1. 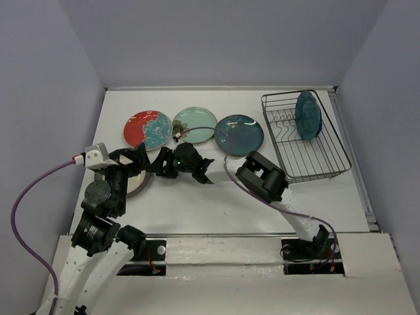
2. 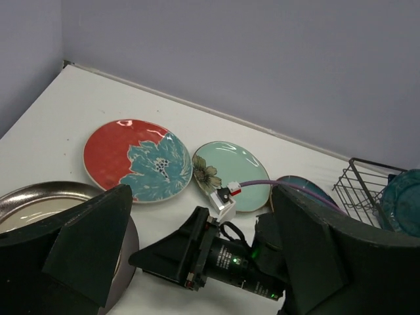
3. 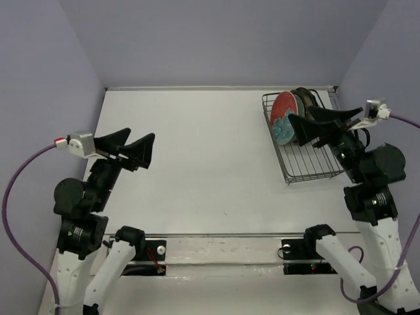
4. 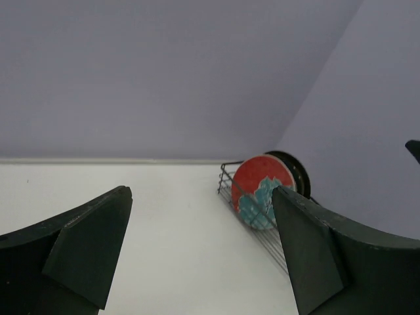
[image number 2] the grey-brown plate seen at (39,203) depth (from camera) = 15.5 inches.
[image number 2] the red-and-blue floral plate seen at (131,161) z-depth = 20.0 inches.
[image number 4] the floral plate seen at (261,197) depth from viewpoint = 29.5 inches.
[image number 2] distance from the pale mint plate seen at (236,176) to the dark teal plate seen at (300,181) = 6.9 inches.
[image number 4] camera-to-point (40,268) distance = 2.8 inches.
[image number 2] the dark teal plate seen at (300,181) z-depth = 25.6 inches.
